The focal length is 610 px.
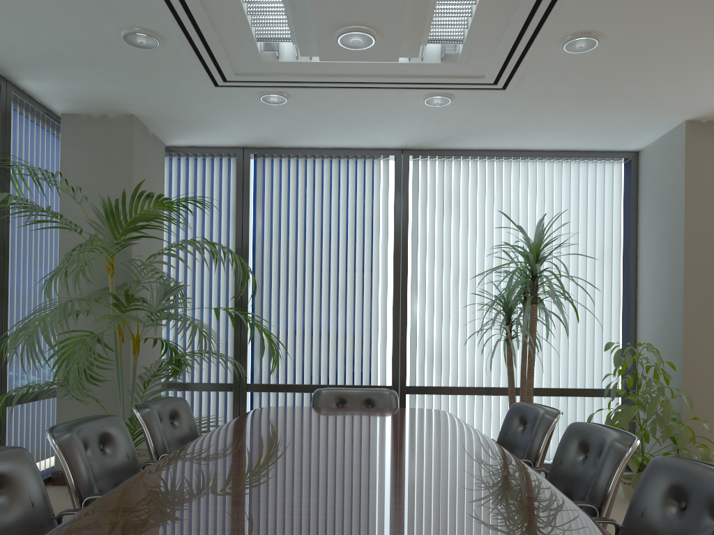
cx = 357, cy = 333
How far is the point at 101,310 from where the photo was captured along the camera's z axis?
5021mm

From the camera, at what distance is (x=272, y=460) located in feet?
8.05

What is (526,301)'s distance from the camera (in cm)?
532

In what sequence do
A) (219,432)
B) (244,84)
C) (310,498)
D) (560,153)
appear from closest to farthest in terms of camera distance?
(310,498) → (219,432) → (244,84) → (560,153)

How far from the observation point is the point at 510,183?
593 centimetres

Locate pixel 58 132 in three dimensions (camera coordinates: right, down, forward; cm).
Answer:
(-257, -173, 530)

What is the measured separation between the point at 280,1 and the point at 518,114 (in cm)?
233

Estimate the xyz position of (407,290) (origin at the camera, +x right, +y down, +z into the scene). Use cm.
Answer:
(48, -40, 585)

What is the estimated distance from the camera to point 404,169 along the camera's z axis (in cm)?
585

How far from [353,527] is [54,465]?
4.58 m

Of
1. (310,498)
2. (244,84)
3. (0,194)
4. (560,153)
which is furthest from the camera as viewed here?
(560,153)

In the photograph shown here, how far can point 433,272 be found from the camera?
594 centimetres

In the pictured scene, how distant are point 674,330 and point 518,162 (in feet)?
6.95

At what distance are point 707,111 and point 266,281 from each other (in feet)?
13.1

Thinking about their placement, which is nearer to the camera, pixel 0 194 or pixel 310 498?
pixel 310 498

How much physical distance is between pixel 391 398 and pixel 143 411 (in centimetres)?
188

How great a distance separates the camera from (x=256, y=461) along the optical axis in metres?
2.44

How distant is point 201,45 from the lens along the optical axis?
3780 mm

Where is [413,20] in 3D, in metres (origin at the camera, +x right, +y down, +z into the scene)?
(0.30, -1.67, 3.28)

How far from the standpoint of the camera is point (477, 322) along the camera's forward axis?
19.6ft

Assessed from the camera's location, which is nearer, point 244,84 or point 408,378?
point 244,84

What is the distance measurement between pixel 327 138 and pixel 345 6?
259 cm

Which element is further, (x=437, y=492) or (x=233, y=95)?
(x=233, y=95)
